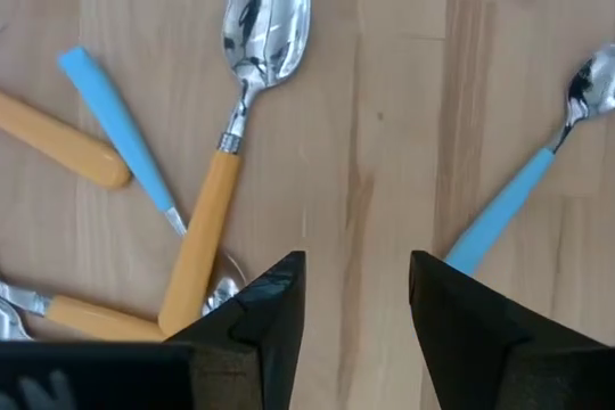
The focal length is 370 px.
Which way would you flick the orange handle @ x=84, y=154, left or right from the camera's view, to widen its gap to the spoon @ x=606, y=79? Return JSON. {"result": "left"}
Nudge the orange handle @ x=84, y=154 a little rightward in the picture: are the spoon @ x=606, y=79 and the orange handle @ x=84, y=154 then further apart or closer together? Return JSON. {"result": "closer together"}
